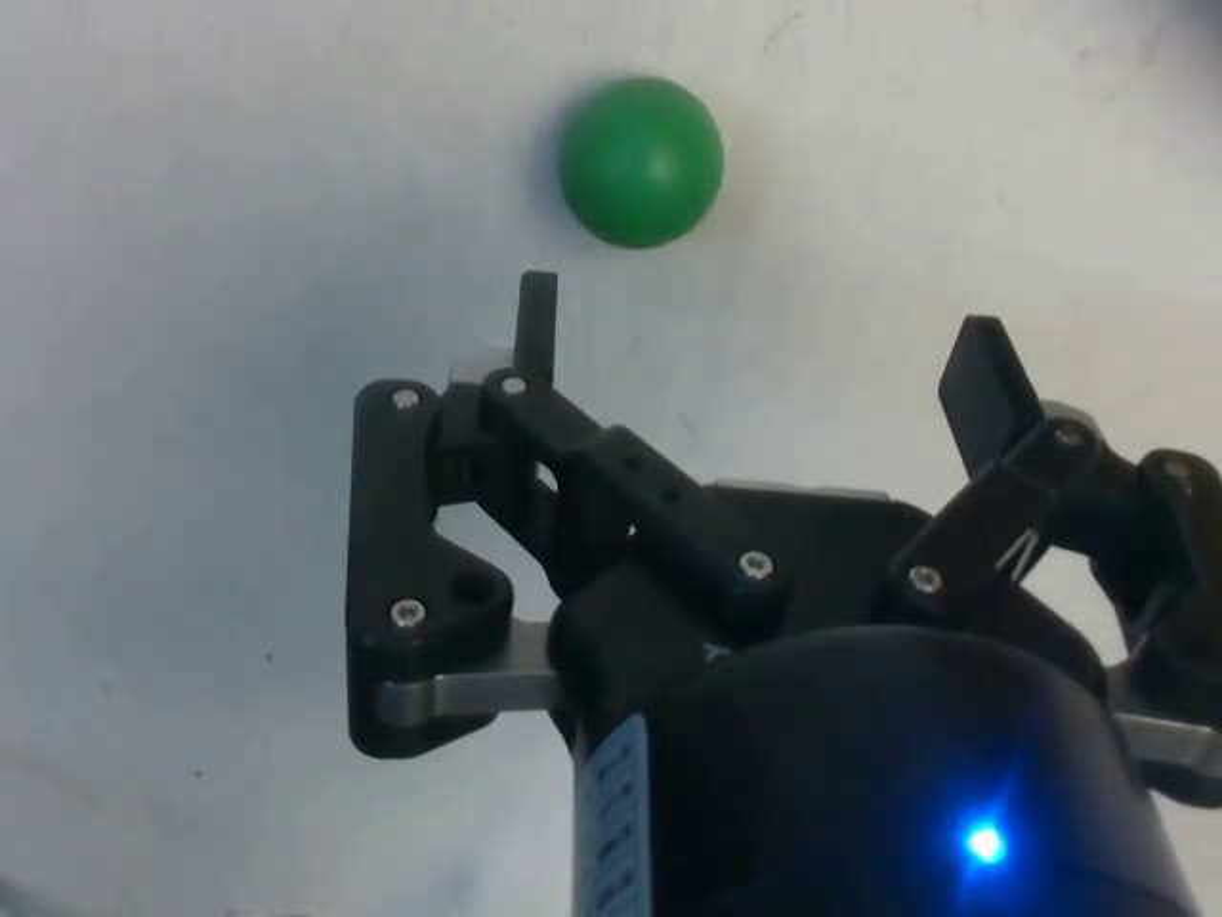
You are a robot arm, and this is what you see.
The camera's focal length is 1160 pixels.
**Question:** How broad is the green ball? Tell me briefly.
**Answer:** Looks like 0.042 m.

